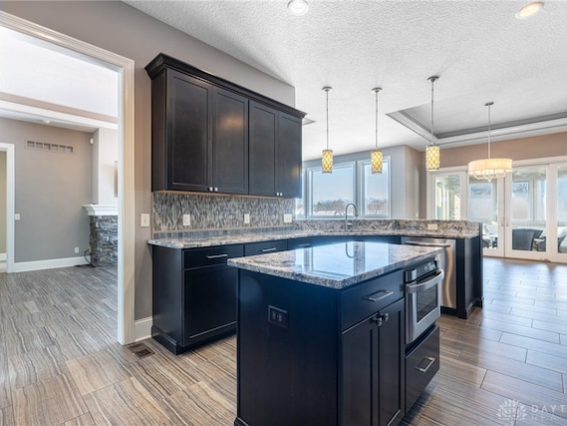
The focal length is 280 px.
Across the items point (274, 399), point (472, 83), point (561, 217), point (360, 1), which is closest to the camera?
point (274, 399)

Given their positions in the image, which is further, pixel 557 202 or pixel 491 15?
pixel 557 202

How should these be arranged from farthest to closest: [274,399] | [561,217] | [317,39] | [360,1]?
1. [561,217]
2. [317,39]
3. [360,1]
4. [274,399]

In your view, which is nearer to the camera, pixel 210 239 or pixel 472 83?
pixel 210 239

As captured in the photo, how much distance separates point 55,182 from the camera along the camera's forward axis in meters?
5.97

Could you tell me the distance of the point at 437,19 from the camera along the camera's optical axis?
252cm

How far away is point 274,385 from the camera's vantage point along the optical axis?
1297mm

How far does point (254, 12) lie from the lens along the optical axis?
2.48 m

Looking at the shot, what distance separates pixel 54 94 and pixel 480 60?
20.7 feet

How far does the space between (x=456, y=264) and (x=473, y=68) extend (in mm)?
2318

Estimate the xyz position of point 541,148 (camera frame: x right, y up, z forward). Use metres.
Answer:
(5.80, 1.45, 6.28)

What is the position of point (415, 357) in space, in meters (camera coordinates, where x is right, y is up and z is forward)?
(0.73, -0.80, 1.56)

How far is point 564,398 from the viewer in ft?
5.65

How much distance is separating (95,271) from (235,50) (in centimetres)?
483

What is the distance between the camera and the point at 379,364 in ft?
4.19

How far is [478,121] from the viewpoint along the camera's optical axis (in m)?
5.95

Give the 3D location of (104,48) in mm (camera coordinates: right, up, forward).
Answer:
(-1487, 1365, 2396)

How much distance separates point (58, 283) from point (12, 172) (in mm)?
2587

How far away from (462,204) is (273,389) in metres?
7.74

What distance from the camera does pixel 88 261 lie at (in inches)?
247

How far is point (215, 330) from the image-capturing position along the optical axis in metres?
2.52

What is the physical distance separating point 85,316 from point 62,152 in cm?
450

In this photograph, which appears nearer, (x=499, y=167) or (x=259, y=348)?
(x=259, y=348)
